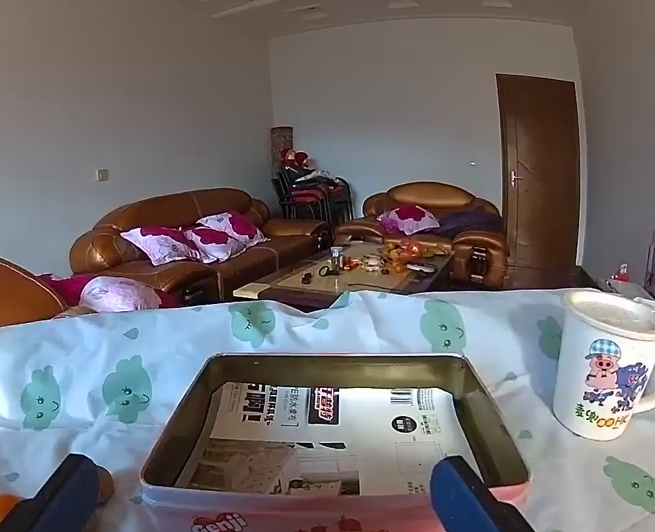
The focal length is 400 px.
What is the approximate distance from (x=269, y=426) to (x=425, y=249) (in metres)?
2.215

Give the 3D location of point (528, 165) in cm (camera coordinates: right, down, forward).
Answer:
(217.7, -115.9, 389.4)

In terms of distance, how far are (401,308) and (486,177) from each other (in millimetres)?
4169

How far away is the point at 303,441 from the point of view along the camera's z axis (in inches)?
10.26

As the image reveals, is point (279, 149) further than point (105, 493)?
Yes

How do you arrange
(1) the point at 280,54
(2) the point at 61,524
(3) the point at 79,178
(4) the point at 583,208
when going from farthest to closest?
(1) the point at 280,54, (4) the point at 583,208, (3) the point at 79,178, (2) the point at 61,524

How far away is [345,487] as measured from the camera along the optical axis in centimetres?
21.6

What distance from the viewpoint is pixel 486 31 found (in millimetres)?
3666

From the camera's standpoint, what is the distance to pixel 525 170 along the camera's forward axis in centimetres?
391.1

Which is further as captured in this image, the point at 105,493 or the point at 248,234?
the point at 248,234

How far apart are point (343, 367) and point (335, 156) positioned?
4.462 m

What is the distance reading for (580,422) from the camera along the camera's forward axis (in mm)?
254

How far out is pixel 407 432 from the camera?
270mm

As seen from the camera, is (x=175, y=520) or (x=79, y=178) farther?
(x=79, y=178)

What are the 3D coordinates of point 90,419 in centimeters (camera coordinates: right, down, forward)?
(-19.8, 12.4, 27.7)

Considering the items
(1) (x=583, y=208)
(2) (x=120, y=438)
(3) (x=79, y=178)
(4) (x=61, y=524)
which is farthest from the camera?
(1) (x=583, y=208)

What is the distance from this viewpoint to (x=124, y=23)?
2.583 meters

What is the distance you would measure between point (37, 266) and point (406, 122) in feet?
12.391

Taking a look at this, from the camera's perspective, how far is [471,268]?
323.5 cm

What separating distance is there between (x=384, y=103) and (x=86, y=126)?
306.3cm

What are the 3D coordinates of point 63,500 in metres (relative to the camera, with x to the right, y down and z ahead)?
(-0.059, 0.052, 0.065)

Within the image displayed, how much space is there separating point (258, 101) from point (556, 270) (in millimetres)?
3799

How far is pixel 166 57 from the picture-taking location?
120.77 inches
